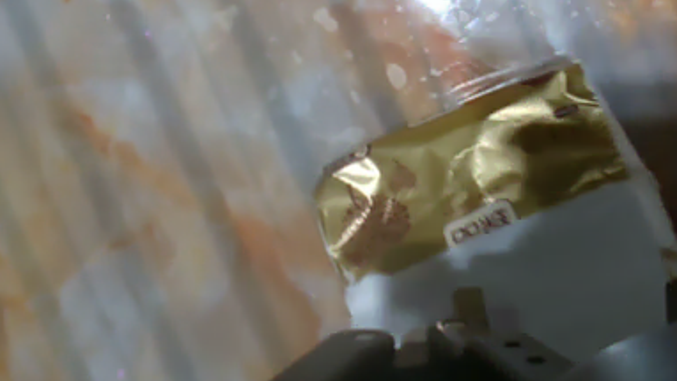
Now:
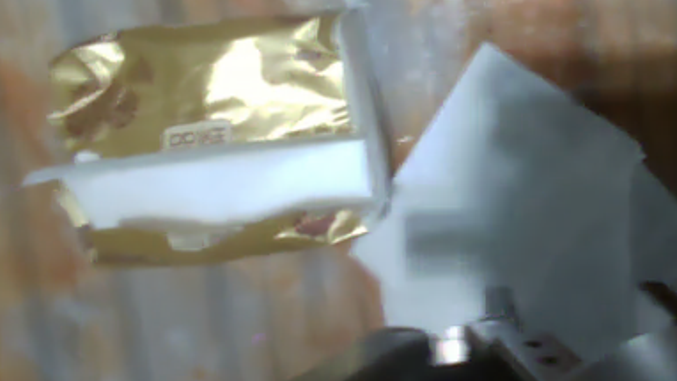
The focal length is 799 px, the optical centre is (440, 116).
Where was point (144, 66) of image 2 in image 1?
[403, 171]
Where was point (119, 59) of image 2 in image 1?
[375, 172]
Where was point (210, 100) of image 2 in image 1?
[482, 183]
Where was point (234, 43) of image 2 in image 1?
[488, 121]
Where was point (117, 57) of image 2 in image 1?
[373, 171]
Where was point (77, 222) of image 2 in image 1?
hidden
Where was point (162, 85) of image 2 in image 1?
[428, 185]
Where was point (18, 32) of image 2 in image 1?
[246, 179]
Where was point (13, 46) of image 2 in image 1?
[244, 195]
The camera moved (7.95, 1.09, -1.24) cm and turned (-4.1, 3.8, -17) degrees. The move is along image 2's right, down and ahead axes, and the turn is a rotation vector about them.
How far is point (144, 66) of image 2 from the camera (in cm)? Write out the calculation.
Match in image 1: (403, 171)
Lens distortion: small
Corrected for the turn = (403, 171) rotated by (4.1, -3.8, 17) degrees = (344, 94)
Parallax in x = 344 - 144 = 200 px
Pixels from centre = 344 - 440 = -96 px
Depth = (focal length * move right - pixels from centre * move ahead) / parallax = (799 * 7.95 - (-96) * (-1.24)) / 200 = (6352.05 - 119.04) / 200 = 6233.01 / 200 = 31.2 cm
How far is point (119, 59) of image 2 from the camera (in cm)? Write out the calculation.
Match in image 1: (375, 172)
Lens distortion: small
Corrected for the turn = (375, 172) rotated by (4.1, -3.8, 17) degrees = (317, 86)
Parallax in x = 317 - 119 = 198 px
Pixels from centre = 317 - 440 = -123 px
Depth = (focal length * move right - pixels from centre * move ahead) / parallax = (799 * 7.95 - (-123) * (-1.24)) / 198 = (6352.05 - 152.52) / 198 = 6199.53 / 198 = 31.3 cm
